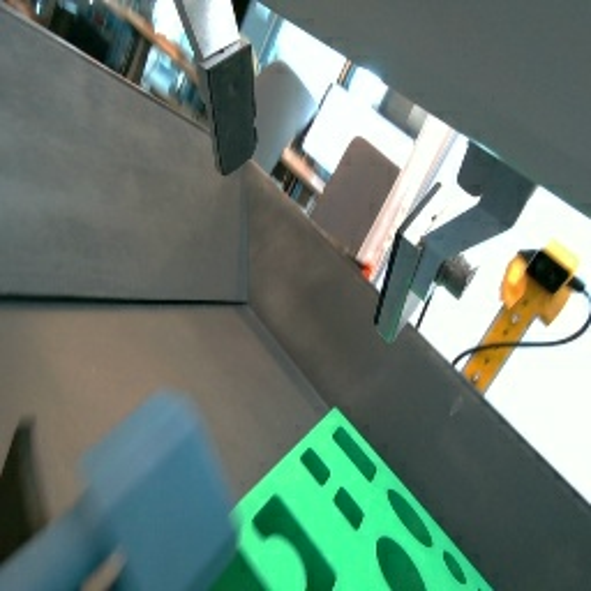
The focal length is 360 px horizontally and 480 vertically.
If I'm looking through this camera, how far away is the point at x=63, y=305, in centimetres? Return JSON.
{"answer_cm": 34.9}

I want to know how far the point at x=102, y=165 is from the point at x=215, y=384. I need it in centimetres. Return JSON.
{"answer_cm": 22.5}

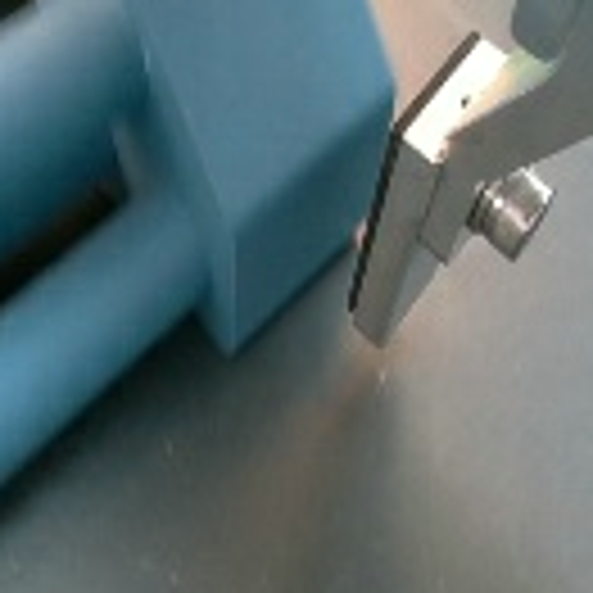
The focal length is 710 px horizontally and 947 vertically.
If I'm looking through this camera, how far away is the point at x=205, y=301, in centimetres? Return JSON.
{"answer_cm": 13.7}

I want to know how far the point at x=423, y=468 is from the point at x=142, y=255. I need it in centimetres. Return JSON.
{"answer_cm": 6.0}

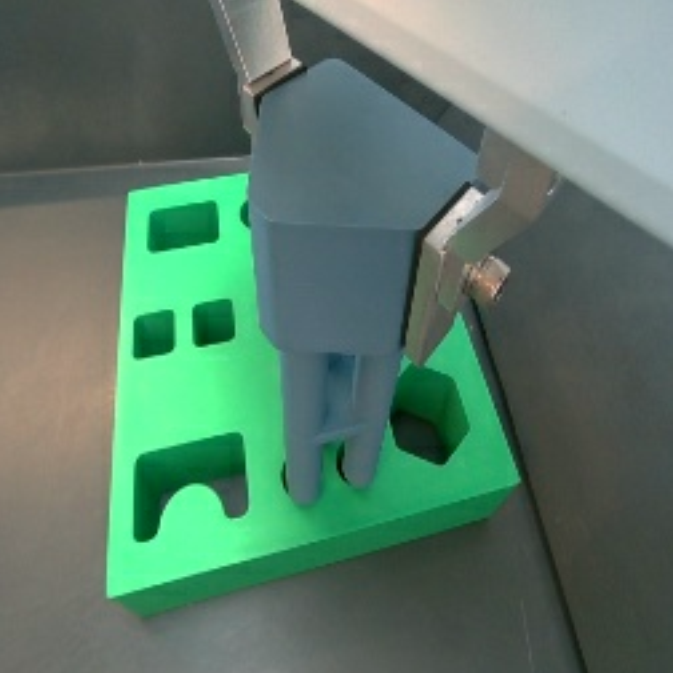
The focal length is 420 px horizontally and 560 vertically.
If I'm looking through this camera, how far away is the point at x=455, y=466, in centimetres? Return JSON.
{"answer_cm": 24.4}

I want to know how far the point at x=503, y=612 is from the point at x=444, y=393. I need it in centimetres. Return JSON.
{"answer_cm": 10.7}

